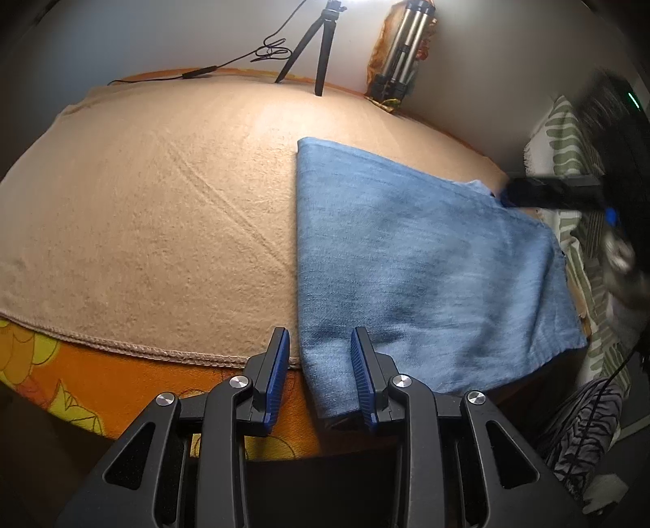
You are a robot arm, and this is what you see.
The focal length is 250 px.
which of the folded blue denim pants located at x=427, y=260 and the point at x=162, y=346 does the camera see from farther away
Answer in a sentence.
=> Given the folded blue denim pants located at x=427, y=260 and the point at x=162, y=346, the farther one from the lens is the folded blue denim pants located at x=427, y=260.
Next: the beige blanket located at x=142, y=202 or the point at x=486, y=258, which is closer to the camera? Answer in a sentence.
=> Between the beige blanket located at x=142, y=202 and the point at x=486, y=258, the lens is nearest to the beige blanket located at x=142, y=202.
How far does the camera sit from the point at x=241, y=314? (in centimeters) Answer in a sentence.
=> From the lens, the point at x=241, y=314 is about 12.6 centimeters away.
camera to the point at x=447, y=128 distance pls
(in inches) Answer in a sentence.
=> In camera coordinates, the point at x=447, y=128 has a depth of 22.2 inches.
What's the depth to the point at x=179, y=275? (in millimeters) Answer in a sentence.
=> From the lens, the point at x=179, y=275 is about 125 millimeters away.
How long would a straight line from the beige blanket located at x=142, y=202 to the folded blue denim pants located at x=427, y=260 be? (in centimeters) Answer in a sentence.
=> Going straight from the beige blanket located at x=142, y=202 to the folded blue denim pants located at x=427, y=260 covers 21.3 centimeters.
